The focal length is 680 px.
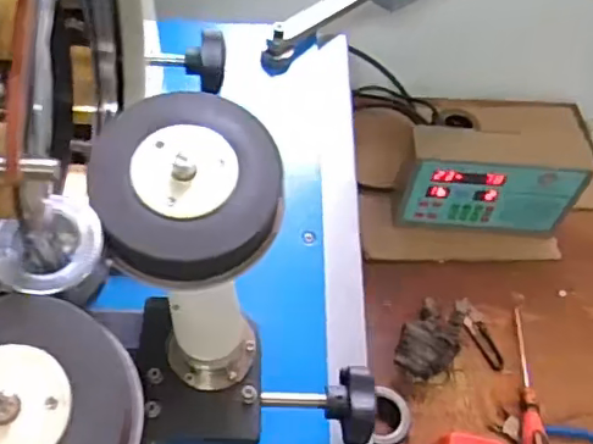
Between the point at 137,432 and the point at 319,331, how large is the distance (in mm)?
266

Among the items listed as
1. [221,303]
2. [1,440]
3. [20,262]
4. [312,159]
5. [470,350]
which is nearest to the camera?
[1,440]

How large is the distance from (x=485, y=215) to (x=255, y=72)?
0.379 m

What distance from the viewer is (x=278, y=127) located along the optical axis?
2.493 ft

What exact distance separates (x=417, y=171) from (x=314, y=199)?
228 mm

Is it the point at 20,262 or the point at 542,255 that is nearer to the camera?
the point at 20,262

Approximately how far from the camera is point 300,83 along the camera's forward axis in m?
0.782

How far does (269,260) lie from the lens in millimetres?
672

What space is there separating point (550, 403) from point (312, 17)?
560 mm

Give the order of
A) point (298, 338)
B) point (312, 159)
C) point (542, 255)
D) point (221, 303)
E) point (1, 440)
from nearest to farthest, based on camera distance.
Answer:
point (1, 440) → point (221, 303) → point (298, 338) → point (312, 159) → point (542, 255)

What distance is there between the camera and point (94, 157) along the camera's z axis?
0.452 meters

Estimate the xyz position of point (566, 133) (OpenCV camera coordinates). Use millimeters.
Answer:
(417, -139, 1082)

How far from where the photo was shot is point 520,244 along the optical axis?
38.21 inches

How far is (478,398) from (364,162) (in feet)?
1.163

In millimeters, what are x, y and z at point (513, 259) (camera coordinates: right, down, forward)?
(300, 51, 975)

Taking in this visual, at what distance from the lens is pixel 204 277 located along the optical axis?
1.495ft

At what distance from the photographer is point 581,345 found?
2.941 ft

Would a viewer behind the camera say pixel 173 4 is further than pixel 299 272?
Yes

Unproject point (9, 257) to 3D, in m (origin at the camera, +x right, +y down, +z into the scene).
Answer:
(-0.180, 0.023, 0.416)

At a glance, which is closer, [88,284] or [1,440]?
[1,440]

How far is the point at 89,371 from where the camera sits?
1.276 feet

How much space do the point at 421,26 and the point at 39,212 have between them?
39.86 inches

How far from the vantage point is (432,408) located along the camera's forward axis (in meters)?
0.847
